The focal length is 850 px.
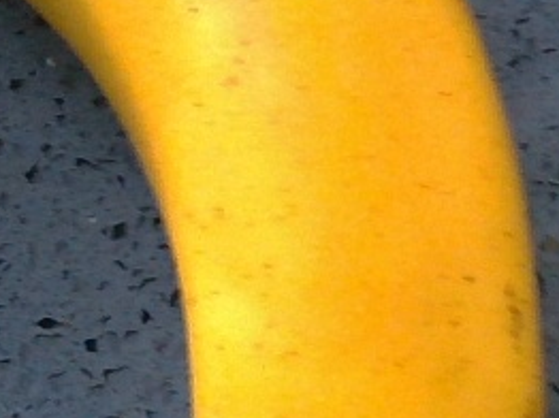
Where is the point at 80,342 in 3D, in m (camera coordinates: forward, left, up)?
(0.104, 0.025, -0.017)

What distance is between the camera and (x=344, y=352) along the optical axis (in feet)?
0.229

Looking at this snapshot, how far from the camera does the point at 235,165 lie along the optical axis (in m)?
0.073

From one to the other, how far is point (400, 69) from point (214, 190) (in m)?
0.019

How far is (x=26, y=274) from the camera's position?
10.4cm

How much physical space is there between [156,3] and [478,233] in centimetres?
3.5

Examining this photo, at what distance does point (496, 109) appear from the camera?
0.259 ft

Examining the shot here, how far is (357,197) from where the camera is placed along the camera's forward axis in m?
0.072

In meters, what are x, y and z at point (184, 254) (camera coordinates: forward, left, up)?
(0.078, 0.009, -0.004)

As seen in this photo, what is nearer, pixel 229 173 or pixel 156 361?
pixel 229 173

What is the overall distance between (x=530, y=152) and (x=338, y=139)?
2.00 inches

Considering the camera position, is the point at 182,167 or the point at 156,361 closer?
the point at 182,167

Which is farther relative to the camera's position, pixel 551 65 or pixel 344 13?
pixel 551 65

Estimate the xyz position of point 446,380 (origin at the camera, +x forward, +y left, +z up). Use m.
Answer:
(0.070, -0.014, -0.014)

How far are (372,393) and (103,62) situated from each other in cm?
4.2

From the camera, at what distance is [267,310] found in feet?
0.235

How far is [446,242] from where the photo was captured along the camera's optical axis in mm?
72

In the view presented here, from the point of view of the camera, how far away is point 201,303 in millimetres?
76

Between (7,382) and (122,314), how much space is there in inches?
0.64

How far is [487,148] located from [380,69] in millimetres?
12

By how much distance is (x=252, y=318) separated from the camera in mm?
72
